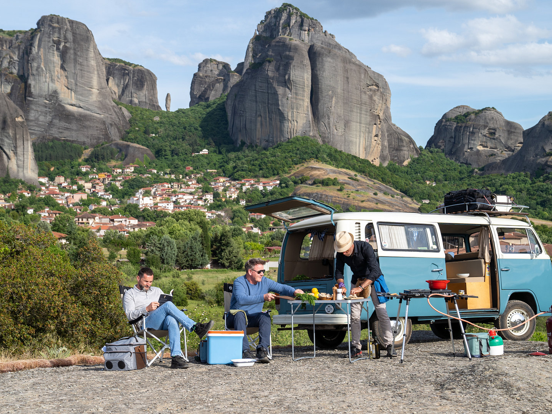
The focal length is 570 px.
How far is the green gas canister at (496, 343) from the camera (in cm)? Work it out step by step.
Endpoints: (493, 328), (496, 356)
Real span ≈ 37.4 cm
Span in the image = √((496 - 493)² + (356 - 328)²) = 28 px
Depth = focal length × real span / span in the image = 570 × 37.4 / 28 = 761.4 cm
